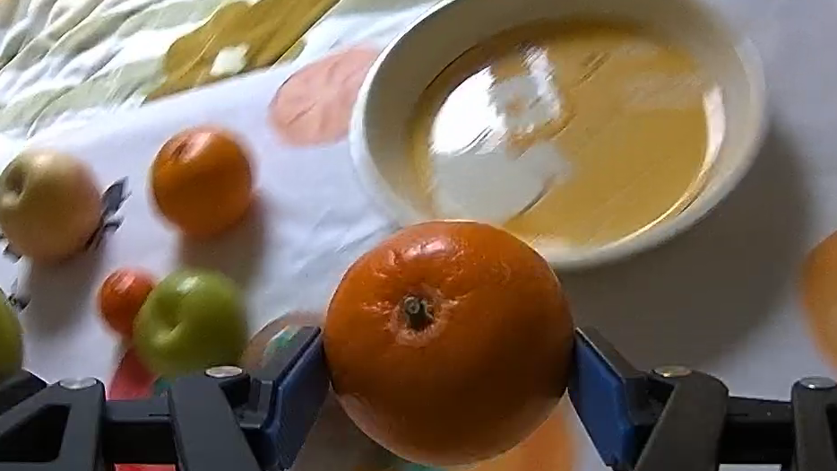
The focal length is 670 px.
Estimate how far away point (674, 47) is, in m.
0.342
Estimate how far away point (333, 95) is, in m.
0.398
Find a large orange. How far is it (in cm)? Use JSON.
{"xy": [451, 325], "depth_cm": 12.0}
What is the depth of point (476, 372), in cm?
11.8
